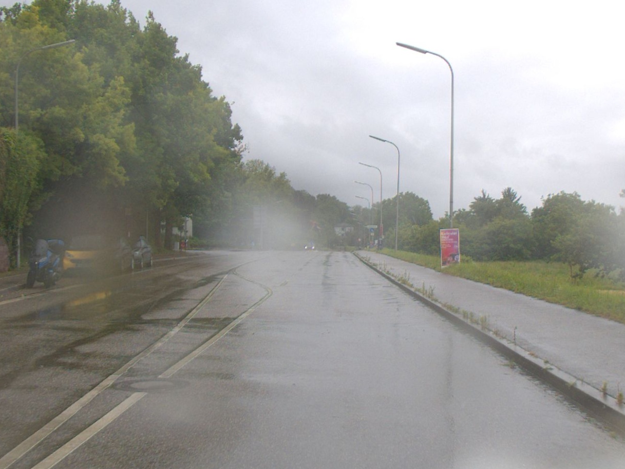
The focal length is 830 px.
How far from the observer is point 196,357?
1046 centimetres

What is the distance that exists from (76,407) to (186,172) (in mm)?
43409

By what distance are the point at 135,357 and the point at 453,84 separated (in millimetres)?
25969

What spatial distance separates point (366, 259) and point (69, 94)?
2264 cm

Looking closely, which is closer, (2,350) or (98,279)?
(2,350)

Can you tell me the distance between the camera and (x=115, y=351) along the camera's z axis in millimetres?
10850

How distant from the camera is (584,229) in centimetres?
4525

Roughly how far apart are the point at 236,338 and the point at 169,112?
113 ft

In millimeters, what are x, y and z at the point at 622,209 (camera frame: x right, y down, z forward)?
(17983, -1363, 47546)

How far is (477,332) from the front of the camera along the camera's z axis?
44.7ft

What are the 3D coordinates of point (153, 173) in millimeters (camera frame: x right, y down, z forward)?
(-8421, -3067, 44402)

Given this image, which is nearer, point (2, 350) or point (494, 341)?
point (2, 350)

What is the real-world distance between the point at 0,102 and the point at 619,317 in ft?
96.4

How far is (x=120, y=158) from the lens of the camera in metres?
41.0

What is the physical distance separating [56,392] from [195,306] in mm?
9126

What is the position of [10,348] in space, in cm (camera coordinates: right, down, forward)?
(-403, 144, 1122)

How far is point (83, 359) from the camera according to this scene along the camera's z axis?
402 inches

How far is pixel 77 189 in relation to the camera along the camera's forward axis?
1948 inches

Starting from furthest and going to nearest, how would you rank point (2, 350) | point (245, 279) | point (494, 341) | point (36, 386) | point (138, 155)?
point (138, 155)
point (245, 279)
point (494, 341)
point (2, 350)
point (36, 386)

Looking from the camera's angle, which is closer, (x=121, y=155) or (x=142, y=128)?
(x=121, y=155)

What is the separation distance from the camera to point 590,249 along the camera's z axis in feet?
150

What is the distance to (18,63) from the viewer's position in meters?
34.5

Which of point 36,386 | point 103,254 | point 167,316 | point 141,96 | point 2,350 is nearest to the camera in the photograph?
point 36,386
